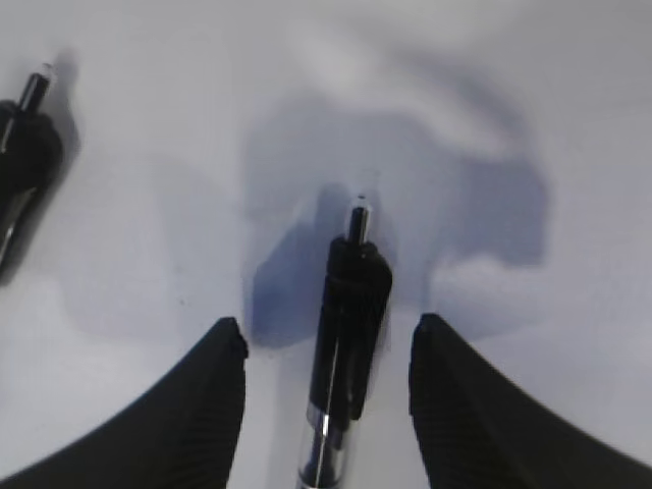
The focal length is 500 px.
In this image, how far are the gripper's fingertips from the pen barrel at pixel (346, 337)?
Something like 0.2 in.
